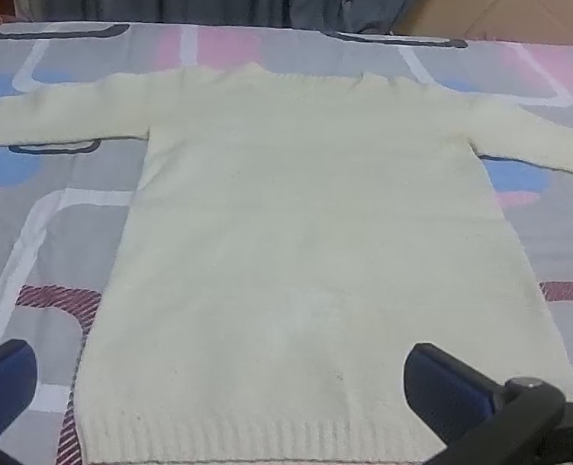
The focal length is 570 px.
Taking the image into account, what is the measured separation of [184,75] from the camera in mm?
728

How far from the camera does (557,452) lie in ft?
0.30

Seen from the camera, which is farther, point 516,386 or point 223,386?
point 223,386

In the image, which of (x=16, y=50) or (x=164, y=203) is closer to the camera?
(x=164, y=203)

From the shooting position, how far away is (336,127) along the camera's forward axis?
2.143 ft

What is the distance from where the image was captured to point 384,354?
410 mm

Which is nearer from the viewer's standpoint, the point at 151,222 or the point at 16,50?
the point at 151,222

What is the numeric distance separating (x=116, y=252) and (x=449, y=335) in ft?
0.92

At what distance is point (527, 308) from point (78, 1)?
1.58m

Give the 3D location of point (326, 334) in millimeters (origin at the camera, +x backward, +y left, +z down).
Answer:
(-421, -30, 75)

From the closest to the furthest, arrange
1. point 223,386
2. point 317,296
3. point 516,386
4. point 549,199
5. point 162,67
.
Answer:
point 516,386 < point 223,386 < point 317,296 < point 549,199 < point 162,67

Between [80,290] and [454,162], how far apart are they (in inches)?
16.37

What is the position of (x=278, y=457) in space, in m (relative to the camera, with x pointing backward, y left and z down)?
(-0.335, 0.003, 0.139)

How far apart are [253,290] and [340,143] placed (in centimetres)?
24.4

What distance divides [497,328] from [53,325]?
0.35 meters

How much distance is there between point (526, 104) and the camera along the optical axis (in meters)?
0.75

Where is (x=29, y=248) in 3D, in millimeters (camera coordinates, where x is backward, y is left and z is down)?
(-458, 221, 15)

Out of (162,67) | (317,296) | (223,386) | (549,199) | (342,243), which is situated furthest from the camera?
(162,67)

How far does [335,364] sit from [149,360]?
13.1 centimetres

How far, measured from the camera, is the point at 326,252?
0.49m

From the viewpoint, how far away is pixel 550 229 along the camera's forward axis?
54.1 cm

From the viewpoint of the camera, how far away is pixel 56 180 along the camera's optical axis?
1.756 ft

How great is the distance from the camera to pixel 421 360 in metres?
0.14
